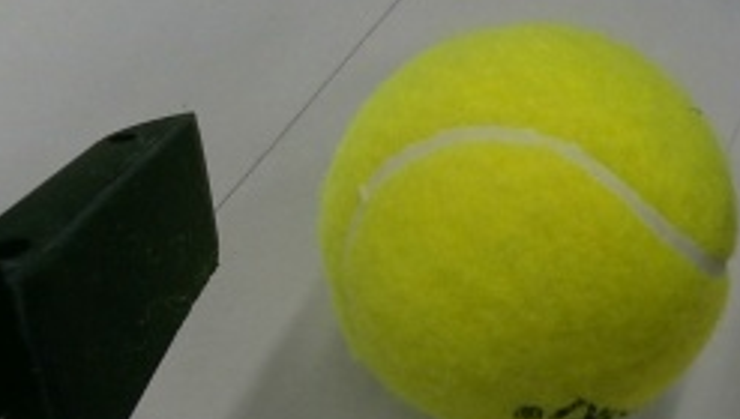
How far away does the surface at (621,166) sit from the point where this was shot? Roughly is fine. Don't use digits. seventy-seven millimetres
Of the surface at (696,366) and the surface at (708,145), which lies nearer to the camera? the surface at (708,145)
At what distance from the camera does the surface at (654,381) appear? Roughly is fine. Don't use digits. eighty-four millimetres
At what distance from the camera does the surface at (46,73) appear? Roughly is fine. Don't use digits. one hundred sixty-one millimetres
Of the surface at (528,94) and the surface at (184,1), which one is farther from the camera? the surface at (184,1)
